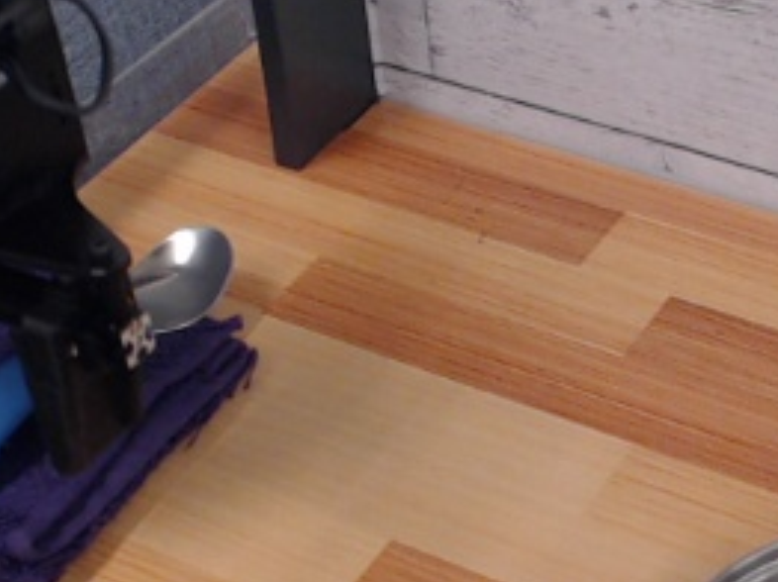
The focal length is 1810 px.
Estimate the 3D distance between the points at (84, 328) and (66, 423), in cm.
2.6
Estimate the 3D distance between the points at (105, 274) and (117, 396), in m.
0.055
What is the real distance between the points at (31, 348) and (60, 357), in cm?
0.8
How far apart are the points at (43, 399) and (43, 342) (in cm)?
2.0
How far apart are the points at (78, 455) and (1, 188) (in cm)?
6.7
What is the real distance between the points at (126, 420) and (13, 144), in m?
0.077
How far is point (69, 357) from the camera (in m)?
0.418
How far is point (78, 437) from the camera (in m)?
0.437
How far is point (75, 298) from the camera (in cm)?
41.5
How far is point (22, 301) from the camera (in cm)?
42.6
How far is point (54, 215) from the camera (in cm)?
42.0
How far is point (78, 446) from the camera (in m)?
0.439
